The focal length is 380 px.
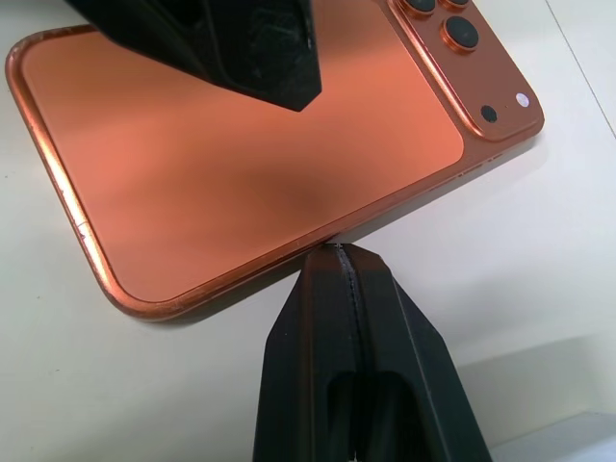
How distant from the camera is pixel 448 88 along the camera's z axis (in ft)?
0.412

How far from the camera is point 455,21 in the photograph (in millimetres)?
134

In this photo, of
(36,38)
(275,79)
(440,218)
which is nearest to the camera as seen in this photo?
(275,79)

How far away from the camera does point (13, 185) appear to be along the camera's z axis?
0.094 meters

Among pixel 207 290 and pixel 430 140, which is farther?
pixel 430 140

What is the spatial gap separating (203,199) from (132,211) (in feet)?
0.051

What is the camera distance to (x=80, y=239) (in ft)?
0.264

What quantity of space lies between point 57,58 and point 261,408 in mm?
90

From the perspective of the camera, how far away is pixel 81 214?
0.081 meters

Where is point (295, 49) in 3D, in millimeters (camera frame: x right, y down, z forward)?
(-1, -29, 61)

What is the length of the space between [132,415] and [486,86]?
14.4 cm

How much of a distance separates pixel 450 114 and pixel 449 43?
0.092 ft

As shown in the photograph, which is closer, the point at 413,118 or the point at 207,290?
the point at 207,290

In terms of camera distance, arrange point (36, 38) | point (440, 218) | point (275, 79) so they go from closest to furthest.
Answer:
point (275, 79)
point (36, 38)
point (440, 218)

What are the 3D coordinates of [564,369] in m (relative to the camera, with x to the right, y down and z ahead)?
(0.081, 0.043, 0.116)

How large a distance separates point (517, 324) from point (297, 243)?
77 millimetres

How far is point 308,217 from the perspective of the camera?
0.092 m

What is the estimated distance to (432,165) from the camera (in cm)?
11.2

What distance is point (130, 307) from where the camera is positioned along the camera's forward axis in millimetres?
81

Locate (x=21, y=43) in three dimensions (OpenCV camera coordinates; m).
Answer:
(-0.066, -0.044, 0.088)

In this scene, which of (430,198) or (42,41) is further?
(430,198)

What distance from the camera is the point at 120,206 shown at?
0.083 meters
